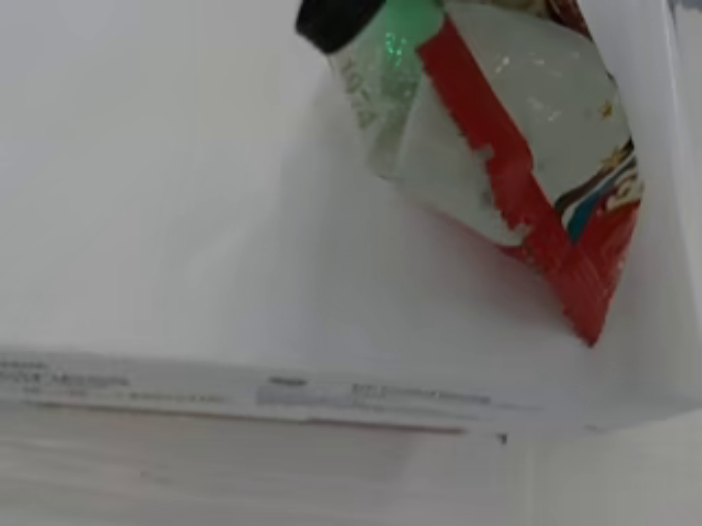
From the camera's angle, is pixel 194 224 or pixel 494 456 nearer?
pixel 194 224

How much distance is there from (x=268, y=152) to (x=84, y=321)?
0.190 ft

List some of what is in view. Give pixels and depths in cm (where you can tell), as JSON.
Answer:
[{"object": "white carton", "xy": [220, 220], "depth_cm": 15.6}, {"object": "packet", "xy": [525, 165]}]

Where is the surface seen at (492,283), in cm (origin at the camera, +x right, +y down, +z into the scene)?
(3.3, 0.5, 16.1)

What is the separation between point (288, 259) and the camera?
6.10 inches

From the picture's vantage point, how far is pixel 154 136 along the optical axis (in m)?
0.161

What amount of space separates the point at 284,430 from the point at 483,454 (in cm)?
9.0

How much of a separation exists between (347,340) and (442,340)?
22 mm

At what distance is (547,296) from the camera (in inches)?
6.42

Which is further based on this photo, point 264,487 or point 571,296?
point 264,487

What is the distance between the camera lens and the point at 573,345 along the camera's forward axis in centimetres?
16.1

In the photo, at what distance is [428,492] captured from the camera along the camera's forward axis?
0.289m

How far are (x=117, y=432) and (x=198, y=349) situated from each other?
0.154m

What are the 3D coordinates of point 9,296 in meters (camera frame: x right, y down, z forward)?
(-0.073, 0.007, 0.143)

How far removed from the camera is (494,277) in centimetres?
16.2

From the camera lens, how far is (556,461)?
0.303 metres

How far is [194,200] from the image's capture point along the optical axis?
0.515 ft
